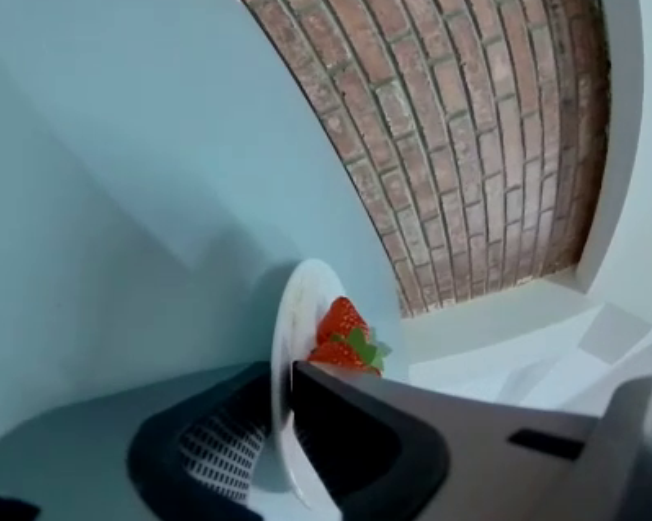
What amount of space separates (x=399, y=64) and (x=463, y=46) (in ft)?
0.433

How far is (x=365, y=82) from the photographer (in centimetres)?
40.0

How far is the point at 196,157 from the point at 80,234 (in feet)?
0.248

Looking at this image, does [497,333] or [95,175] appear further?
[497,333]

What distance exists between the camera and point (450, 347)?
87.6 centimetres

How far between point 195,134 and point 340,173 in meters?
0.381

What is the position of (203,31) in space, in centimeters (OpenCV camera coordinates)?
(-9.8, -19.9, 14.6)

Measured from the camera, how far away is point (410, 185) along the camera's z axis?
565mm

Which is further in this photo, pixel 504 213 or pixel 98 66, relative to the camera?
pixel 504 213

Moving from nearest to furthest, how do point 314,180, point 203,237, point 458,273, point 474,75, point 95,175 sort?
point 95,175, point 203,237, point 314,180, point 474,75, point 458,273

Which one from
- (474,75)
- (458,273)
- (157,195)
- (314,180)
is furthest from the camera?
(458,273)

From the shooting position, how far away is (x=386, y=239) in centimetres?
68.6

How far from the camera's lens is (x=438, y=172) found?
540 millimetres

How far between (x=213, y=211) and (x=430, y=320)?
101.6 centimetres

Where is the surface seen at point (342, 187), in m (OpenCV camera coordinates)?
(0.032, -0.133, 0.439)

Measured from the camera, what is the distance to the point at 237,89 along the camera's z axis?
175 millimetres

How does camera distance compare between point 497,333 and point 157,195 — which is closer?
point 157,195

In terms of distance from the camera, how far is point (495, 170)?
53.5 centimetres

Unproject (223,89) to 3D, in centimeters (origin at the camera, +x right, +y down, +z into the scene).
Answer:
(-7.5, -13.3, 15.4)

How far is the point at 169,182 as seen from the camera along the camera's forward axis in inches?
3.60

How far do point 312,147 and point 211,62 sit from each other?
0.205m

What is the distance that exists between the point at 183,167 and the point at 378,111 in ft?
1.496

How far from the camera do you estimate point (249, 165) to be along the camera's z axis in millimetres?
159
